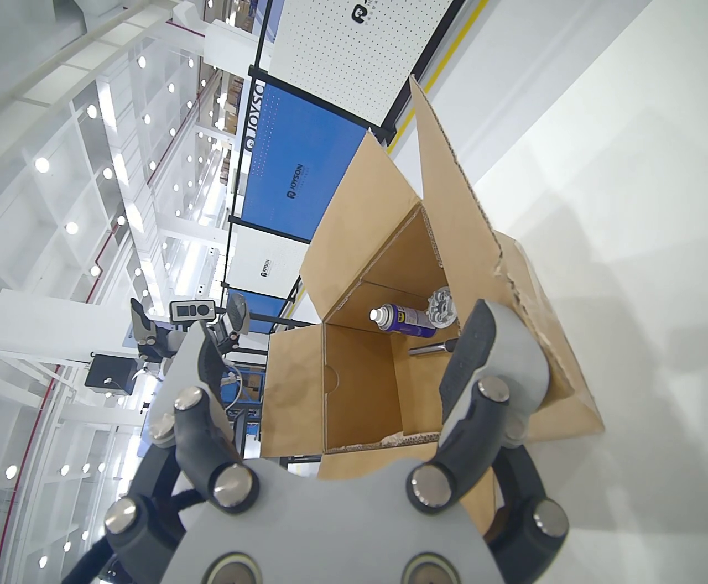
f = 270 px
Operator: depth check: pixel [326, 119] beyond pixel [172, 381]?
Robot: Yes.
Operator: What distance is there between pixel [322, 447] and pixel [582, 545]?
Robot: Measured point to point, pixel [322, 447] and pixel [582, 545] are 12.3 inches apart.
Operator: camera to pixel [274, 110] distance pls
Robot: From the viewpoint of this photo, pixel [274, 110] is 79.7 inches away.
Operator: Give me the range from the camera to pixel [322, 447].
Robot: The distance between the lens and pixel [322, 447] is 15.8 inches.
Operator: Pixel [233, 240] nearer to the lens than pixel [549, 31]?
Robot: No.
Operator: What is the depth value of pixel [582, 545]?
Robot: The depth of pixel [582, 545] is 8.7 inches.
